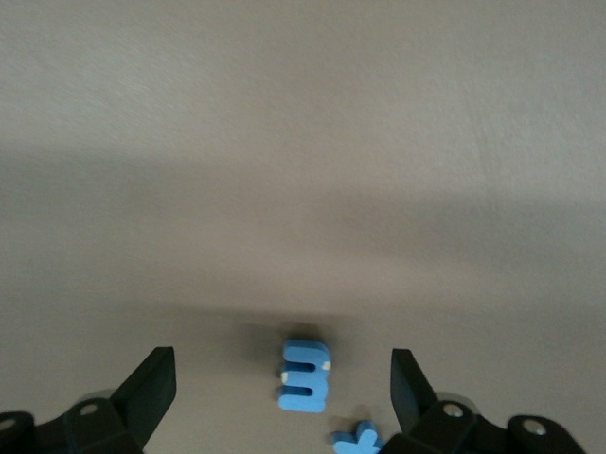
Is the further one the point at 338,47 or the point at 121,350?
the point at 121,350

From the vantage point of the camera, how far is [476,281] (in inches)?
7.16

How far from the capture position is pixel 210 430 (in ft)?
0.651

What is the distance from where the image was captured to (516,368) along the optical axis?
0.630ft

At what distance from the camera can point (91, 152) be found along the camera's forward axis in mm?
167

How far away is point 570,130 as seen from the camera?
16.7cm

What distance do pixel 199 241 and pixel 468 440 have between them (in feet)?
0.439

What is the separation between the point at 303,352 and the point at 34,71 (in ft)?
0.581

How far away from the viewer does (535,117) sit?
0.544ft

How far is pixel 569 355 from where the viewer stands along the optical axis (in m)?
0.191

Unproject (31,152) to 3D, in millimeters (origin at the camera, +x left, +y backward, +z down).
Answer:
(126, -167, -36)

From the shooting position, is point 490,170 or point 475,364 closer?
point 490,170

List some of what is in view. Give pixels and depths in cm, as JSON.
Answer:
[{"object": "blue m-like letter", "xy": [305, 375], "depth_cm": 18.3}]

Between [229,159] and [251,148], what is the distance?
0.011 m

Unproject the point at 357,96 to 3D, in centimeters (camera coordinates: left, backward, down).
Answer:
(-2.3, -16.3, -6.0)

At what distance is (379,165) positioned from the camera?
0.557 ft

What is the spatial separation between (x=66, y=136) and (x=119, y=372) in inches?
4.72
